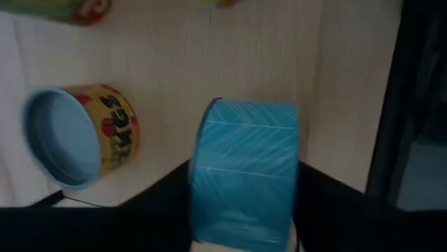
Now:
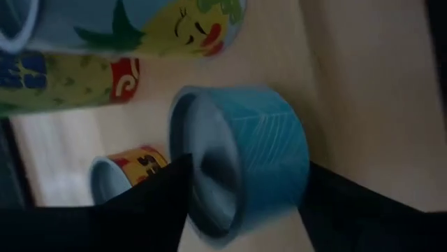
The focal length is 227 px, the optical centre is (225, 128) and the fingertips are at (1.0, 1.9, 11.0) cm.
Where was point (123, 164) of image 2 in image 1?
[86, 101]
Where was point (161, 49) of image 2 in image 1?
out of view
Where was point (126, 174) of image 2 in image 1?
[89, 112]
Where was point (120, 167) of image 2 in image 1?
[82, 104]
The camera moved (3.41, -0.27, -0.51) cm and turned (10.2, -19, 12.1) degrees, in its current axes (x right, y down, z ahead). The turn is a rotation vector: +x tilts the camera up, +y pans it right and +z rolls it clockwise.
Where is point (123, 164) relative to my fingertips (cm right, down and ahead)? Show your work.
In image 1: (86, 101)
Lens distortion: small
Corrected for the turn = (86, 101) rotated by (-10.2, 19, -12.1) degrees = (176, 161)
Parallax in x = 176 - 123 = 53 px
Pixels from centre = 176 - 225 = -49 px
Depth = (focal length · move right - pixels from centre · move ahead) / parallax = (227 · 3.41 - (-49) · (-0.51)) / 53 = (774.07 - 24.99) / 53 = 749.08 / 53 = 14.1 cm
Right of the camera = (x - centre x) · depth / focal length = (123 - 225) · 14.1 / 227 = -6.3 cm
Down from the camera = (y - centre y) · depth / focal length = (164 - 128) · 14.1 / 227 = 2.2 cm
Offset = (right, down, depth) - fingertips = (-6.3, 2.2, 14.1) - (1.0, 1.9, 11.0) = (-7.3, 0.3, 3.1) cm
Is that point where the fingertips would close? no
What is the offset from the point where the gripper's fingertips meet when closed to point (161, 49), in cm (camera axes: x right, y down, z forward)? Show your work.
In image 1: out of view, so can't triangulate
Depth by eye ≈ 9.6 cm
Right of the camera = (x - centre x) · depth / focal length = (161 - 225) · 9.6 / 227 = -2.7 cm
Down from the camera = (y - centre y) · depth / focal length = (49 - 128) · 9.6 / 227 = -3.3 cm
Offset = (right, down, depth) - fingertips = (-2.7, -3.3, 9.6) - (1.0, 1.9, 11.0) = (-3.7, -5.2, -1.4) cm
Is that point where the fingertips would close? no
